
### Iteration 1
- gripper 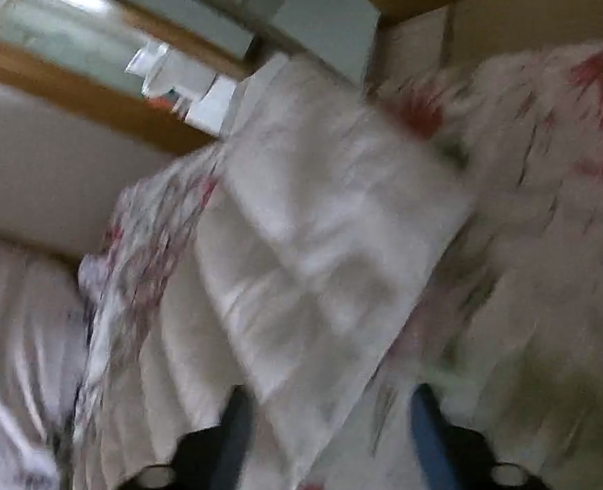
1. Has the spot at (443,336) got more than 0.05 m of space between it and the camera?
Yep

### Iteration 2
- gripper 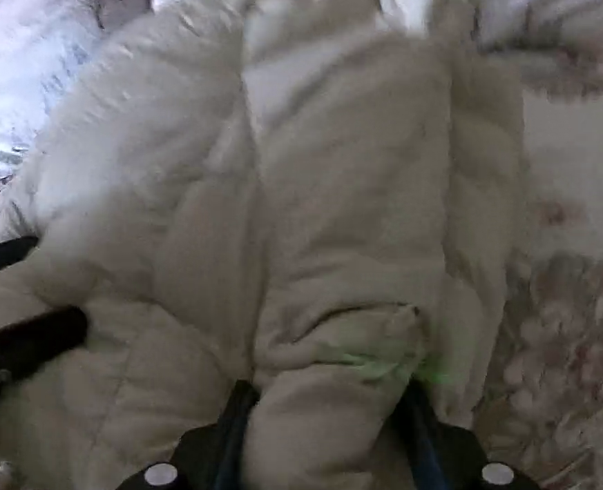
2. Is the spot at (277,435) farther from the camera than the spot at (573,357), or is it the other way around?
In this photo, of the spot at (277,435) and the spot at (573,357), the more distant one is the spot at (573,357).
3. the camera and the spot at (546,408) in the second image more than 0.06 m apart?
Yep
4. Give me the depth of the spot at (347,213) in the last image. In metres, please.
The spot at (347,213) in the last image lies at roughly 0.111 m from the camera.
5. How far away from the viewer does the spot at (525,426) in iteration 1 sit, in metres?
Measured from the camera, the spot at (525,426) in iteration 1 is 0.091 m away.
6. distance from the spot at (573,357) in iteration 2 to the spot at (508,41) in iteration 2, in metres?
As the crow flies, the spot at (573,357) in iteration 2 to the spot at (508,41) in iteration 2 is 0.327 m.
